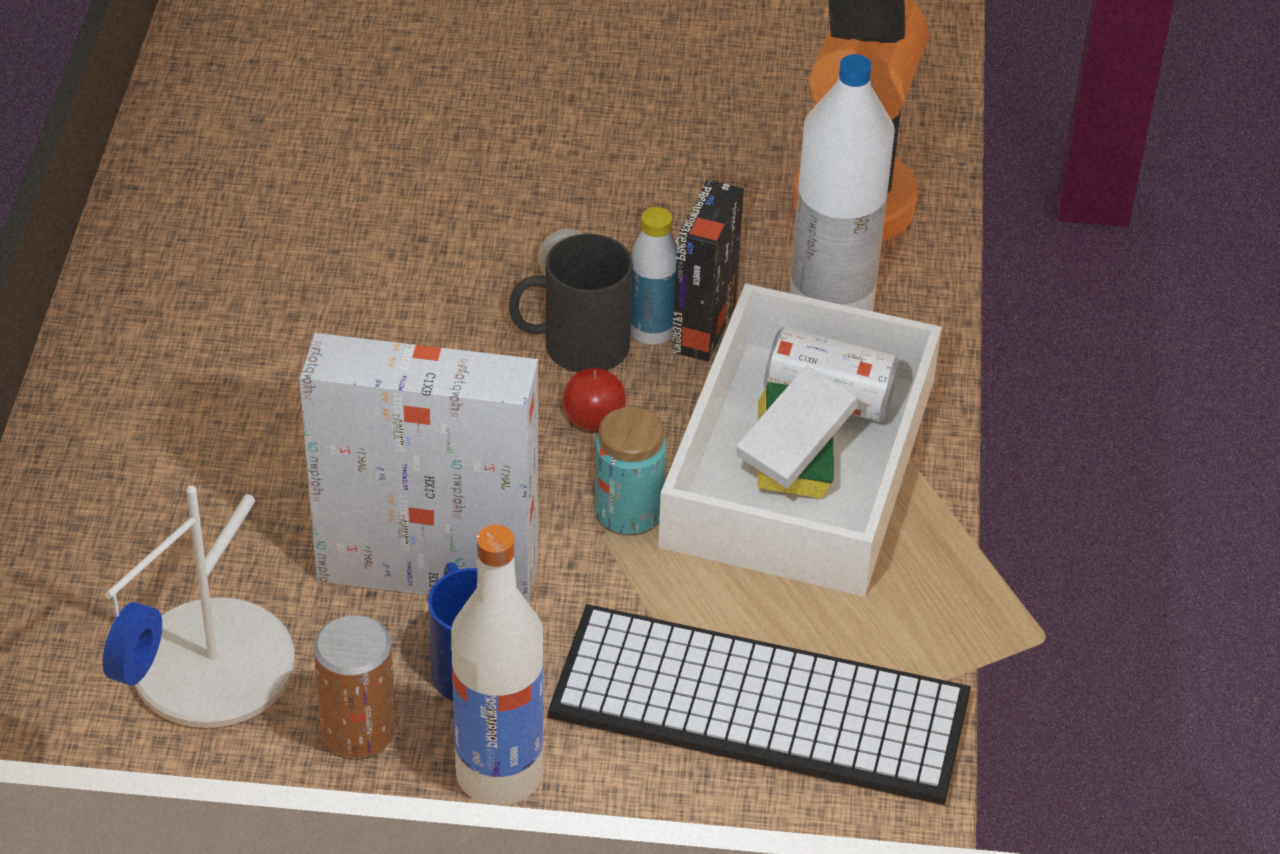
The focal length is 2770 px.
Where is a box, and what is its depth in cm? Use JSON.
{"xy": [707, 270], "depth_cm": 270.3}
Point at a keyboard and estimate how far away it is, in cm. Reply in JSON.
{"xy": [762, 703], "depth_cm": 246.2}
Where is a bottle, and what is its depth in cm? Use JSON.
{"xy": [654, 278], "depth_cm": 274.2}
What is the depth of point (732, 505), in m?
2.55
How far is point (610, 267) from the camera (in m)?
2.77
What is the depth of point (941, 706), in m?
2.46
